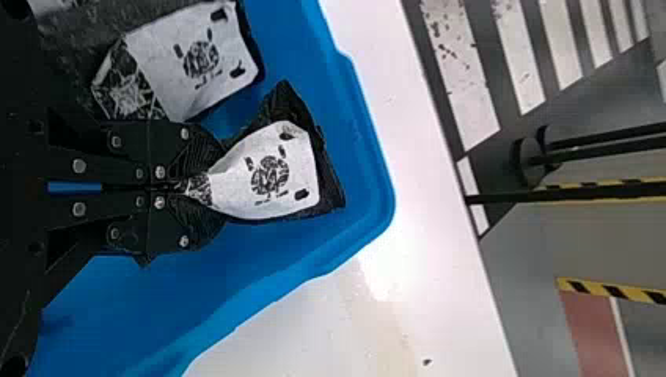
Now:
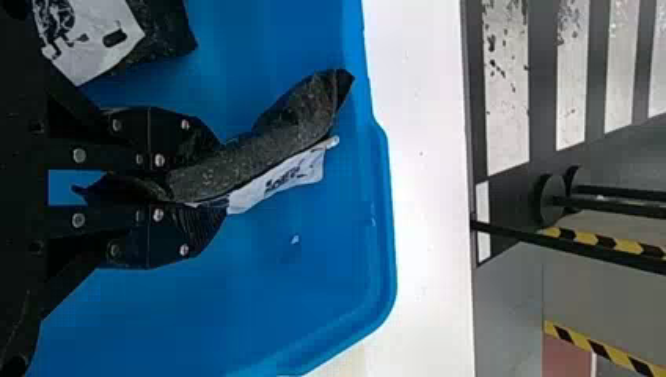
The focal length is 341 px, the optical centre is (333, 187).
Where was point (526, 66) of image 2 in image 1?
[473, 44]
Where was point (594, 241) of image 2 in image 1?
[579, 186]
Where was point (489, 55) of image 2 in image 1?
[436, 41]
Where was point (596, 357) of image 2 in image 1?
[615, 300]
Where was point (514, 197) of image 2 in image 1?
[495, 165]
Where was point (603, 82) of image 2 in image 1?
[547, 44]
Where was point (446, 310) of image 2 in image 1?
[451, 241]
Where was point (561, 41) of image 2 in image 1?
[498, 15]
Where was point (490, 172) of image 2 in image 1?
[467, 147]
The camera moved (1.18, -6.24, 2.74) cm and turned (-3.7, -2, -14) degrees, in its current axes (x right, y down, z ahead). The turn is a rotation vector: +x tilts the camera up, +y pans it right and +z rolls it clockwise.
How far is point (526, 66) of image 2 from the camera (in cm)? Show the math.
Match in image 1: (473, 44)
Lens distortion: small
With the camera's turn undone = (473, 44) rotated by (3.7, 2, 14) degrees = (526, 57)
Shift in y = 57 − 66 = -9 px, too small to triangulate
Estimated depth ≈ 178.7 cm
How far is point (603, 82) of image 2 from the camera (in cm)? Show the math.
Match in image 1: (547, 44)
Lens distortion: small
With the camera's turn undone = (547, 44) rotated by (3.7, 2, 14) degrees = (602, 75)
Shift in y = 75 − 82 = -7 px, too small to triangulate
Estimated depth ≈ 237.5 cm
